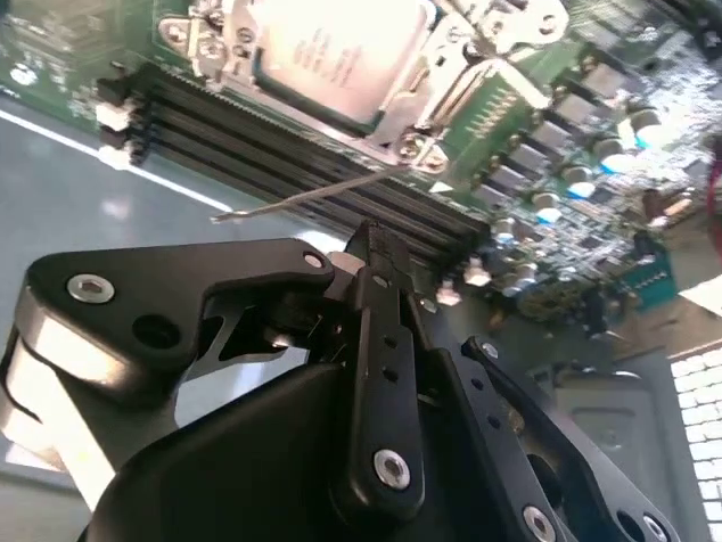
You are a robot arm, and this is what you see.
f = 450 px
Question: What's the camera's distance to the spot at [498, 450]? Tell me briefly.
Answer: Relative to the camera, the spot at [498, 450] sits at a depth of 7.5 cm.

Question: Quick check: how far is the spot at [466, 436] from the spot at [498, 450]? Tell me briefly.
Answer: The spot at [466, 436] and the spot at [498, 450] are 0.6 cm apart.

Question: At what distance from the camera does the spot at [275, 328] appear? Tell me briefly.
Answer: The estimated depth of the spot at [275, 328] from the camera is 10.7 cm.

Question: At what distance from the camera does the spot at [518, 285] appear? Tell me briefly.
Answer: Looking through the camera, the spot at [518, 285] is about 20.0 cm away.

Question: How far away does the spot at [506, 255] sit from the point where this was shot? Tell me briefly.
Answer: In this image, the depth of the spot at [506, 255] is roughly 19.6 cm.

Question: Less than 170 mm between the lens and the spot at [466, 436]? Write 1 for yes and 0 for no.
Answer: 1

